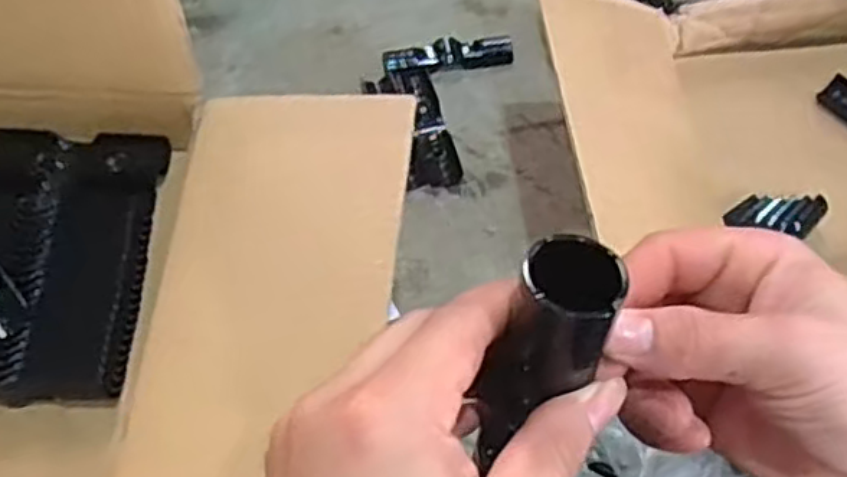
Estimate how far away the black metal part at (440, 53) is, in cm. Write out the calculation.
Opposite edges: (382, 59), (513, 51)
True size: about 13.3 cm
Size in pixels = sqrt((513 - 382)^2 + (59 - 51)^2) = 131 px
Focal length: about 880 px
Depth = focal length * true size / size in pixels = 880 * 13.3 / 131 = 89.3 cm
